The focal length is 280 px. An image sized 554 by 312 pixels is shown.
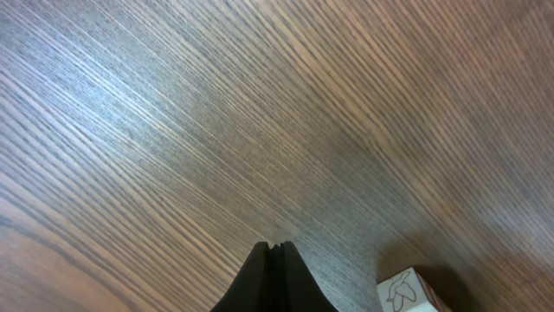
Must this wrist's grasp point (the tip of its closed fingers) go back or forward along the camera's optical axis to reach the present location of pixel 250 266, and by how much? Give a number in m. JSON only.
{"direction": "back", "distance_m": 0.021}

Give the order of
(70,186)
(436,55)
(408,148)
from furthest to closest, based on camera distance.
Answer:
1. (70,186)
2. (408,148)
3. (436,55)

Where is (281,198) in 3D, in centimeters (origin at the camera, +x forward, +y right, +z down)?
(18.3, 0.2, 2.7)

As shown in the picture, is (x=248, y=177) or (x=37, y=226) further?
(x=37, y=226)

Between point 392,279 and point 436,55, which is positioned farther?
point 392,279

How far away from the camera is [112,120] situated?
0.171 metres

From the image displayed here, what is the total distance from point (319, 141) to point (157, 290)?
0.597 feet

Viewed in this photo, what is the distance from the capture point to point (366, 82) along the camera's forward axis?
152 millimetres

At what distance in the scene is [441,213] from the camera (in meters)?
0.179

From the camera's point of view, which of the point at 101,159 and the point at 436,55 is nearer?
the point at 436,55

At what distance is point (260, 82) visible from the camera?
0.156m

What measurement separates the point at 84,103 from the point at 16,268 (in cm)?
17.2

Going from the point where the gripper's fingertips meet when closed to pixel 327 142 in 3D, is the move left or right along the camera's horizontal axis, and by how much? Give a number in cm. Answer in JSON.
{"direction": "right", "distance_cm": 3.0}

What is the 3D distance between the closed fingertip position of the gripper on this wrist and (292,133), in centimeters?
8.5

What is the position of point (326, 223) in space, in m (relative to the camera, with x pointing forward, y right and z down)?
(0.189, 0.032, 0.044)

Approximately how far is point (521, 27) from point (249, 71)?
0.137m

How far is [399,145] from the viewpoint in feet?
0.537

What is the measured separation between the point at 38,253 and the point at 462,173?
1.034ft

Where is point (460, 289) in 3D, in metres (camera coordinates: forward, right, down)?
(0.203, 0.133, 0.096)

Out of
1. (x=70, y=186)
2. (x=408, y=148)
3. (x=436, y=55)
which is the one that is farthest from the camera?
(x=70, y=186)

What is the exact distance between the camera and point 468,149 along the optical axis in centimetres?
16.2

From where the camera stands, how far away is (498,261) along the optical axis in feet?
0.627

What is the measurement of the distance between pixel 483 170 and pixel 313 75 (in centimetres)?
11.6

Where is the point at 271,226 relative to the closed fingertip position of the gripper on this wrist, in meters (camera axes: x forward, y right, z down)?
(0.098, -0.004, 0.014)

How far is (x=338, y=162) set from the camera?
0.171 meters

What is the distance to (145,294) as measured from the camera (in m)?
0.232

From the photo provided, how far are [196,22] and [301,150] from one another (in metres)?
0.091
